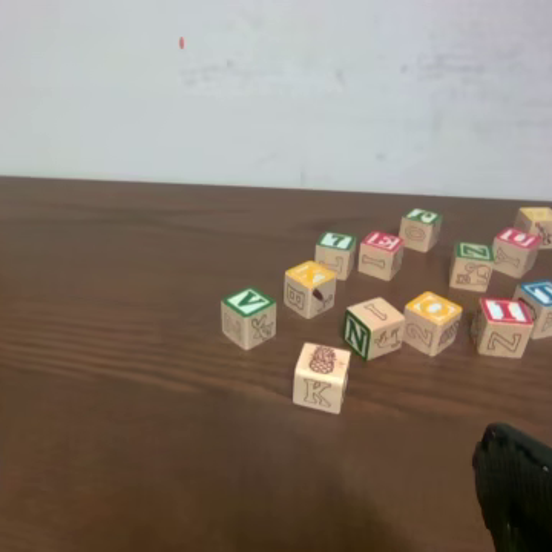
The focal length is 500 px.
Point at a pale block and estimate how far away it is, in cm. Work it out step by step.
Position in the image: (374, 321)
Endpoints: (343, 338), (403, 318)
Size in the image = √((403 − 343)² + (338 − 318)²) = 63 px
True size ≈ 4.5 cm
Distance = focal length × true size ÷ size in the image = 500 × 4.5 ÷ 63 = 35.7 cm
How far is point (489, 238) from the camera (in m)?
0.497
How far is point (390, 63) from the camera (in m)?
0.527
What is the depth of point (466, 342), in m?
0.366
